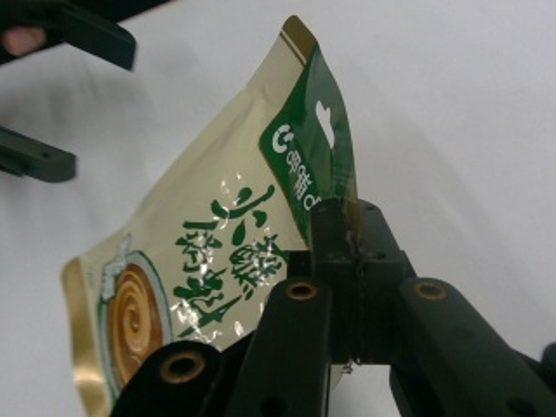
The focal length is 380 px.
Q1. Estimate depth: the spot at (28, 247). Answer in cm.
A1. About 23.0 cm.

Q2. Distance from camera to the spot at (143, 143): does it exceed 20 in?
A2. No.

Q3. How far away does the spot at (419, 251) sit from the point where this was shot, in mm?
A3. About 180 mm.

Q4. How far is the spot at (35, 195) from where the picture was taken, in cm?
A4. About 24.8 cm.

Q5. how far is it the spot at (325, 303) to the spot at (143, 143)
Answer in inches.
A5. About 8.5 in.

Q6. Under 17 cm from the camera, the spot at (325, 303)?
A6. Yes.

